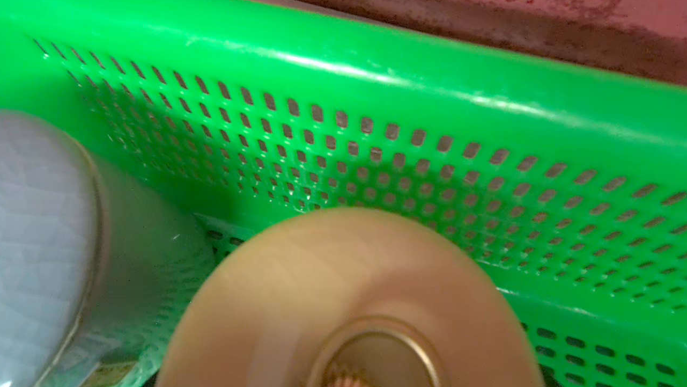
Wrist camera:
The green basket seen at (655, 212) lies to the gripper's right.
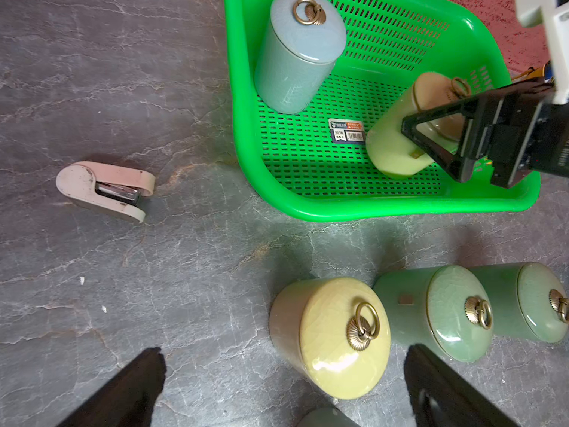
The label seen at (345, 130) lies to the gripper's right.
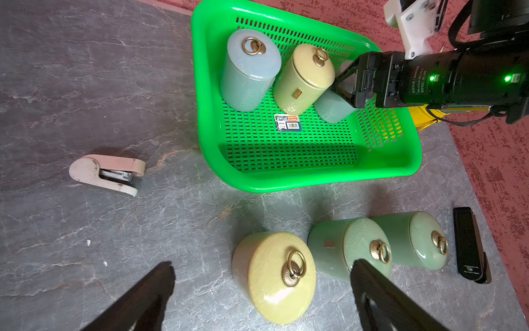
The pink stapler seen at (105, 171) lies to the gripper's left.
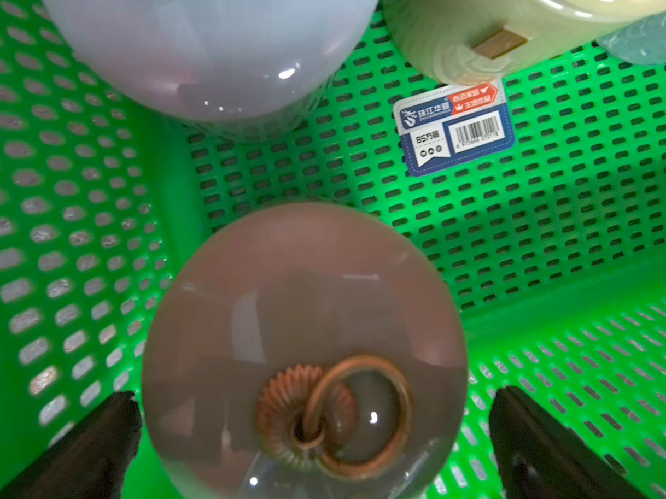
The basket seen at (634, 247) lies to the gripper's right.
